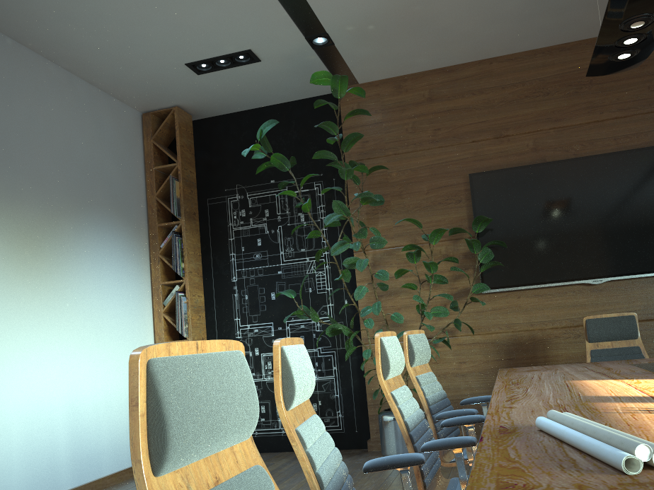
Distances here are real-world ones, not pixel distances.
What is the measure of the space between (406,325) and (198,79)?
3.13m

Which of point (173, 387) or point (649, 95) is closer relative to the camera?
point (173, 387)

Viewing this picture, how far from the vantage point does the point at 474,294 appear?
235 inches

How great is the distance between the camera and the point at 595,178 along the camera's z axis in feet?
18.8

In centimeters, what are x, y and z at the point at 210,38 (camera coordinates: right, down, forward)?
(-98, -173, 538)

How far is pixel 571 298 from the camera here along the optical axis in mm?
5723

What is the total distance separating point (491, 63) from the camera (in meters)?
6.21

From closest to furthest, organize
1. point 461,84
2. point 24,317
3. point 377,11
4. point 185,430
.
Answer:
point 185,430 < point 24,317 < point 377,11 < point 461,84

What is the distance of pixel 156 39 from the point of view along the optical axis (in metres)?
5.32

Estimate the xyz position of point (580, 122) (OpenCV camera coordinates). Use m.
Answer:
(2.37, -1.14, 5.90)

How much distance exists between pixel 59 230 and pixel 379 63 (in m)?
3.30

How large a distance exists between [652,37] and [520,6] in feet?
7.02

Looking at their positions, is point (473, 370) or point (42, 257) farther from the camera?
point (473, 370)

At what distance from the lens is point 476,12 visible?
532 cm

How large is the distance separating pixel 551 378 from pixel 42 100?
15.0 feet

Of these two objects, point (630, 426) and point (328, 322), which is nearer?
point (630, 426)

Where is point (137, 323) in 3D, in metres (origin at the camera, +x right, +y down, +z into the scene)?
(-1.88, 0.78, 6.23)

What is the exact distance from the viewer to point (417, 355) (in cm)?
356

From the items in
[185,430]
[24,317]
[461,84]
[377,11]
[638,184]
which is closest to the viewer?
[185,430]

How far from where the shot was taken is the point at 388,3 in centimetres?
506

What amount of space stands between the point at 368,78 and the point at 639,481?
18.9ft

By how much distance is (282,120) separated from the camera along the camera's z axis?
688cm

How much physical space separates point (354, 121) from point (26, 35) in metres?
3.06
